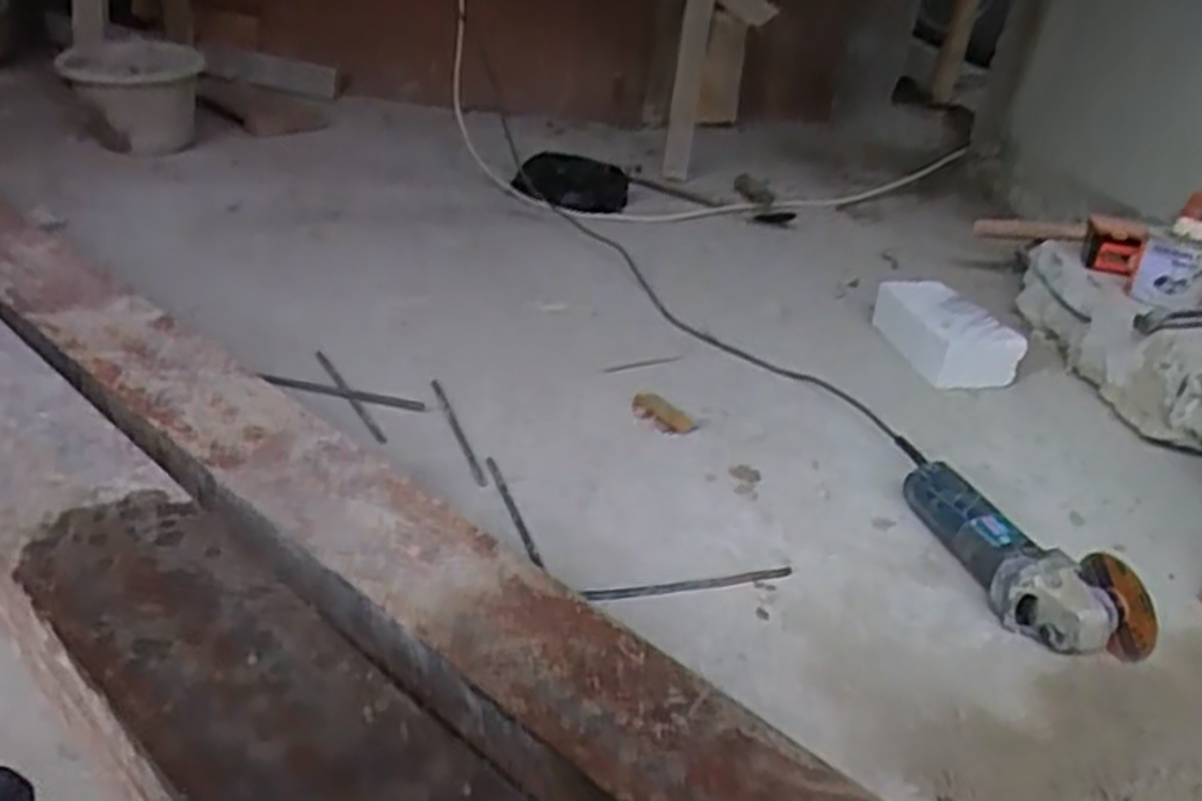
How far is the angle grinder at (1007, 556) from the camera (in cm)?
89.0
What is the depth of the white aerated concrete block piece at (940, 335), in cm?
133.3
